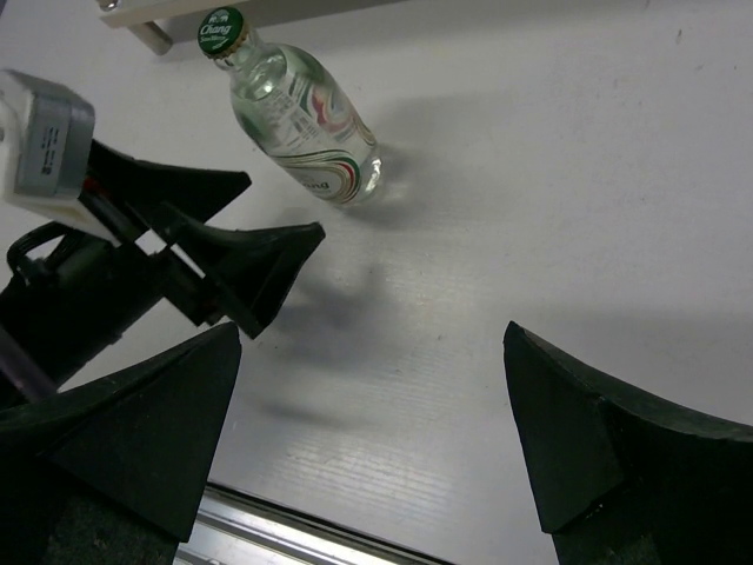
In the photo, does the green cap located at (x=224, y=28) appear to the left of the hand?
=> yes
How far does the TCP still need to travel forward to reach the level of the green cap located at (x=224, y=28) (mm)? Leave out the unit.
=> 158
